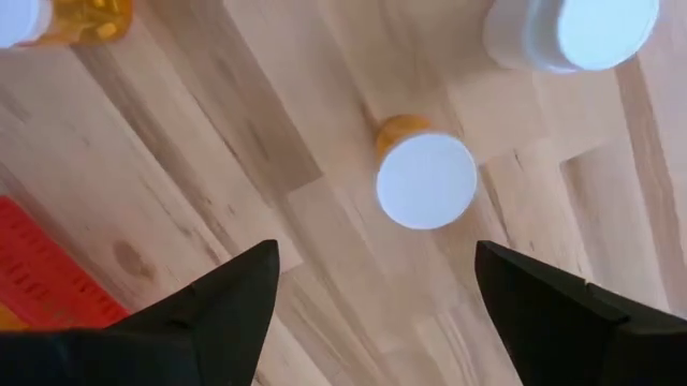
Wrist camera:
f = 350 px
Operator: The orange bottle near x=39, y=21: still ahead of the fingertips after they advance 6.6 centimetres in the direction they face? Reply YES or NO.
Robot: NO
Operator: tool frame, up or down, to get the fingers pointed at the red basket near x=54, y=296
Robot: down
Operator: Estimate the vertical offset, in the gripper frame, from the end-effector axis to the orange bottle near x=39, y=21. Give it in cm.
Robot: up: 7.1 centimetres
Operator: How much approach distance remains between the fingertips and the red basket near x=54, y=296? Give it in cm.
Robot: 8.3 centimetres
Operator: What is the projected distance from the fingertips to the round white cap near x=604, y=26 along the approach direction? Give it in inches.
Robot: 1.7 inches
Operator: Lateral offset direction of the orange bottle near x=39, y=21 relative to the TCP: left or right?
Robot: left
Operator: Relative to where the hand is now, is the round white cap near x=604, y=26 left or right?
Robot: right
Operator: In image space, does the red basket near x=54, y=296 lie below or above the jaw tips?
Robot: below
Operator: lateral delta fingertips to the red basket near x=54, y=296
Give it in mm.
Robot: left: 194 millimetres
